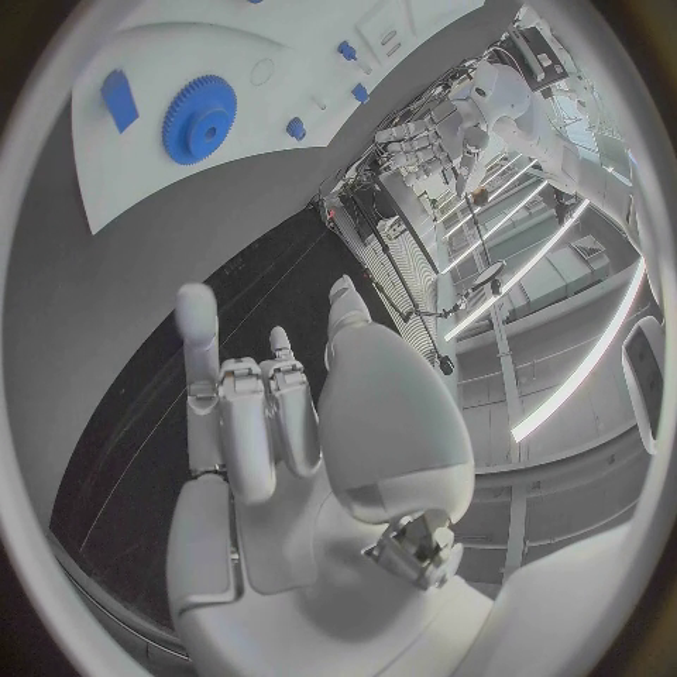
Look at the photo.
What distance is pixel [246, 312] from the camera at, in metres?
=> About 0.712 m from the camera.
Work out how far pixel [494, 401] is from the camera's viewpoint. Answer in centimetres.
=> About 216.5 cm from the camera.
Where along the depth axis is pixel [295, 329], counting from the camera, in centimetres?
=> 79.4 cm from the camera.
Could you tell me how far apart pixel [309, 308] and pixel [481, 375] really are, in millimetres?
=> approx 3082 mm
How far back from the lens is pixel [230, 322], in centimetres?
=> Around 66.7 cm.
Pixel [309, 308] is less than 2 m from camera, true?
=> Yep.
